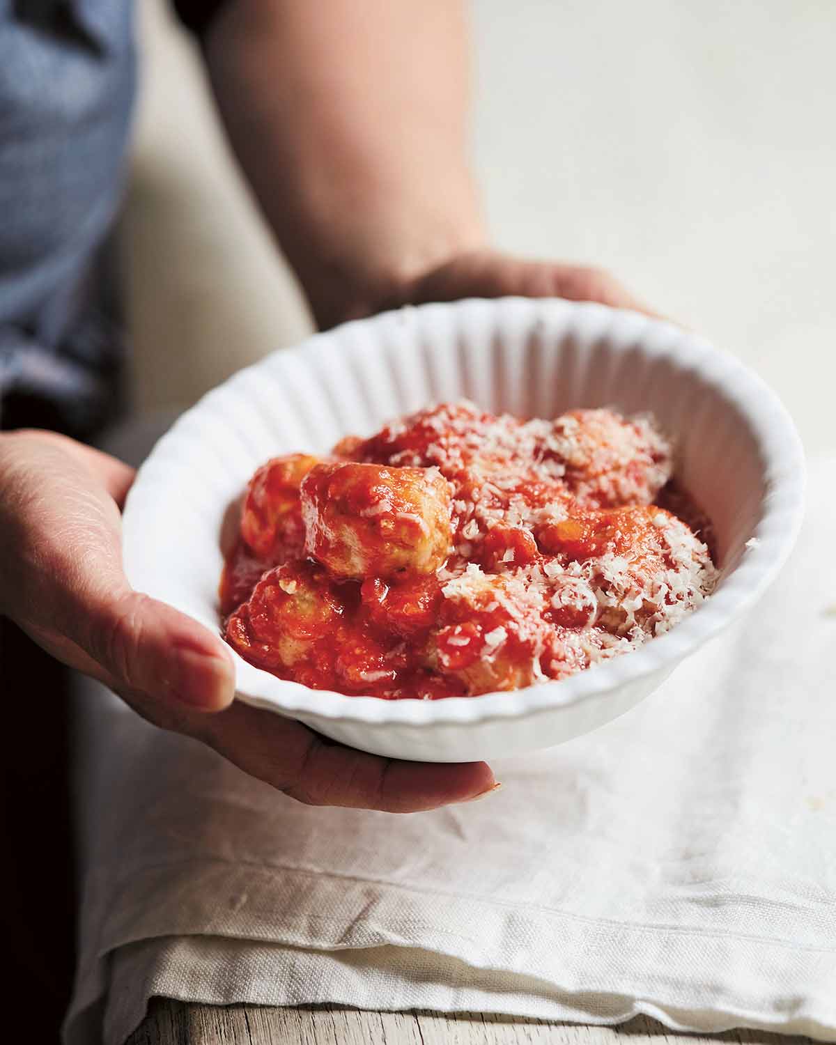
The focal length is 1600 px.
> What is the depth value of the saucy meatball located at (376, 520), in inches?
approximately 16 in
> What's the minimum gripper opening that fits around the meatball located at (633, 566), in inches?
approximately 2 in
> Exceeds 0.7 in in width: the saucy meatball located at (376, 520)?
yep
